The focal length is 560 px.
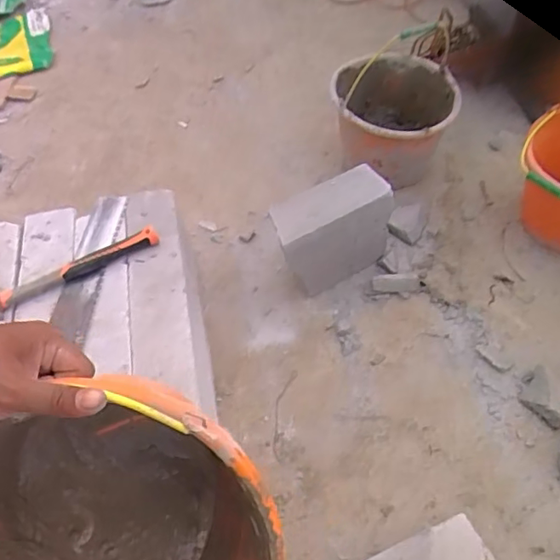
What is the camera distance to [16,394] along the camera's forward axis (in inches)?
14.54

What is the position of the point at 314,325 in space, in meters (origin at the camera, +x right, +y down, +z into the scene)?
(0.073, 0.096, 1.175)

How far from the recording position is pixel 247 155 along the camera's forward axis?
1513mm

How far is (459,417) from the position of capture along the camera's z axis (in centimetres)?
102.5

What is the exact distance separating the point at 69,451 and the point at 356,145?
0.952 meters

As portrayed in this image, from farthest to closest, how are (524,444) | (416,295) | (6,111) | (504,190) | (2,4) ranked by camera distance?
(2,4)
(6,111)
(504,190)
(416,295)
(524,444)

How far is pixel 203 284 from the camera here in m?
1.261

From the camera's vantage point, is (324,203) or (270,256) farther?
(270,256)

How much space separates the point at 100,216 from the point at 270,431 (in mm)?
539

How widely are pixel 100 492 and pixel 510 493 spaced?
26.75 inches

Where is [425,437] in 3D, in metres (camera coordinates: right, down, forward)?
(0.265, 0.285, 1.011)

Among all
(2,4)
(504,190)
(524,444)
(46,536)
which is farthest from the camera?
(2,4)

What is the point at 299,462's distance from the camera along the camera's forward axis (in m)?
1.001

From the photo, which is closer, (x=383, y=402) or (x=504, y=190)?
(x=383, y=402)

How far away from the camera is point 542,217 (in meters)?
1.266

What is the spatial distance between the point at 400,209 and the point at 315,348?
42.3 centimetres

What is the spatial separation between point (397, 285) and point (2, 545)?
0.871m

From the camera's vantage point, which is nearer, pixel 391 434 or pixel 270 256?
pixel 391 434

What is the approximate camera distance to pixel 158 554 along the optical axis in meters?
0.583

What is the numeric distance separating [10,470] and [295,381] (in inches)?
24.22

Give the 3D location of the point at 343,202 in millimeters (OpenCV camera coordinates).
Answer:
(122, -148, 1071)

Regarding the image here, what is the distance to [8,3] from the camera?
7.209ft

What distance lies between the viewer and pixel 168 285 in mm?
998
